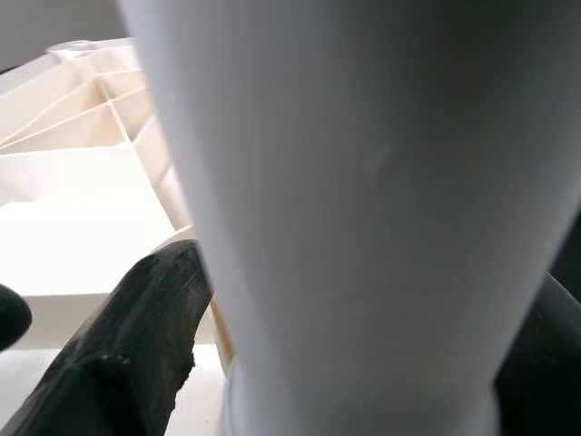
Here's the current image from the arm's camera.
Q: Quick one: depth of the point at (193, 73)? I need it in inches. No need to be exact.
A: Around 3 in.
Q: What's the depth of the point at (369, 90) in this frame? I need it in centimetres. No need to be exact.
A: Around 8 cm.
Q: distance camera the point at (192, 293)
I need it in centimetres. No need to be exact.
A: Around 7 cm.
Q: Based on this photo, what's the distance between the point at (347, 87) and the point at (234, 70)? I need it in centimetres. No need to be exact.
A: Around 3 cm.
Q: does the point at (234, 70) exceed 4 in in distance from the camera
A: No.
